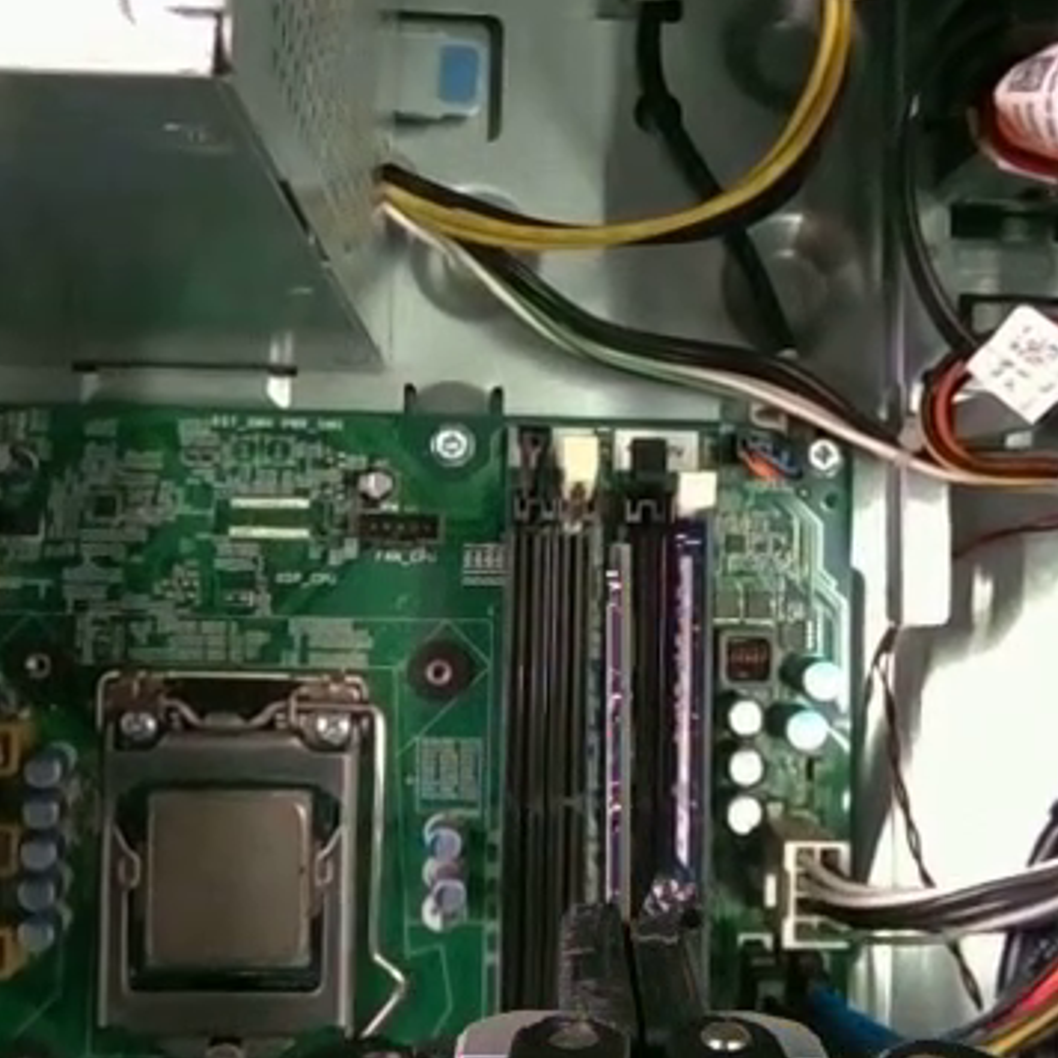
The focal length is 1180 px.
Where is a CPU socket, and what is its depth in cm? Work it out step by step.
Location: (245, 789)
Opposite edges: (240, 676), (240, 1038)
Apparent span = 1038 − 676 = 362 px
Real span ≈ 6.6 cm
Depth = focal length × real span / apparent span = 1180 × 6.6 / 362 = 21.5 cm
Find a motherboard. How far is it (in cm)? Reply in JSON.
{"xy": [87, 759], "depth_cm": 21.9}
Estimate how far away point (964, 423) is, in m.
0.211
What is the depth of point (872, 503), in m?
0.241
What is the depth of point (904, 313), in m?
0.242
